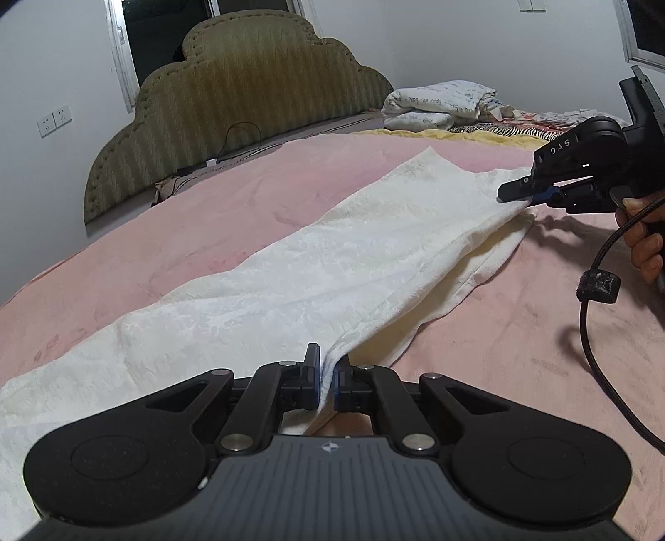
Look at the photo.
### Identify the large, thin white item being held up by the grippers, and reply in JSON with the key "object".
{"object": "white cloth"}

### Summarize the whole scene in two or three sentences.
A black gripper in the foreground pinches a white cloth over a bed, while a second hand-held black gripper on the right holds another part of it. The bed has a pink cover and an upholstered headboard, with folded bedding near the far side. White walls and parts of windows are visible behind it.

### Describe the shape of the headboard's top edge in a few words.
Curved and scalloped, highest in the middle

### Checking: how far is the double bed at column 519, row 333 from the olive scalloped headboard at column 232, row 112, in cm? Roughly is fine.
The distance from the double bed at column 519, row 333 to the olive scalloped headboard at column 232, row 112 is 167 centimetres.

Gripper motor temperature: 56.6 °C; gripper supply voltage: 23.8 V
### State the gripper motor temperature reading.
56.6 °C

